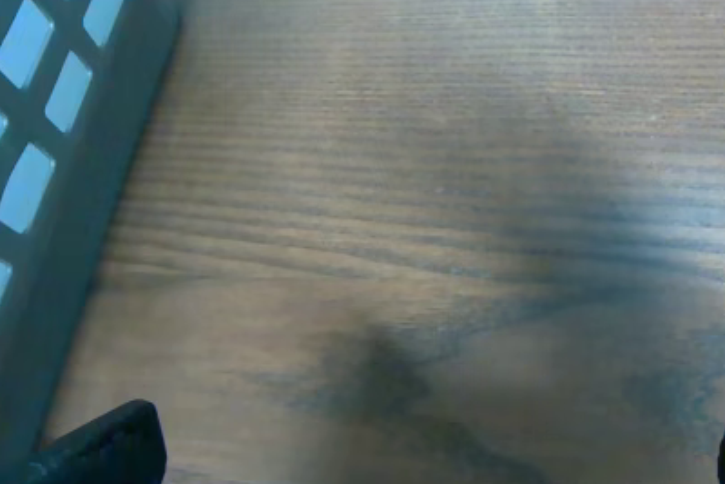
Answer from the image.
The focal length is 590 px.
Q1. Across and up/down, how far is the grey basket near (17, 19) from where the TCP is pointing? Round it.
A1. 12 cm left; 5 cm up

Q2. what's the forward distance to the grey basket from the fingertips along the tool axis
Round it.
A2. around 10 cm

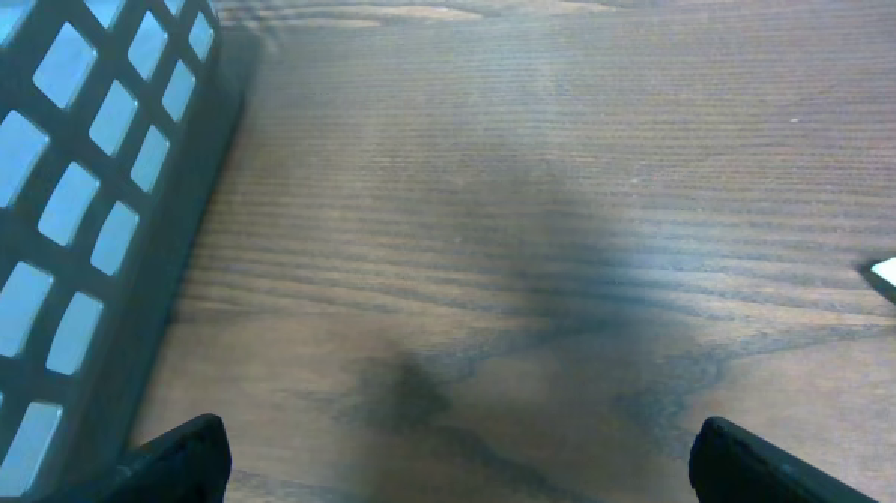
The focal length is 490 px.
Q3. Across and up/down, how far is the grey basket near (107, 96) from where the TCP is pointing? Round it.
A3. 12 cm left; 5 cm up

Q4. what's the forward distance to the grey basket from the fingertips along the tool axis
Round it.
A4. around 10 cm

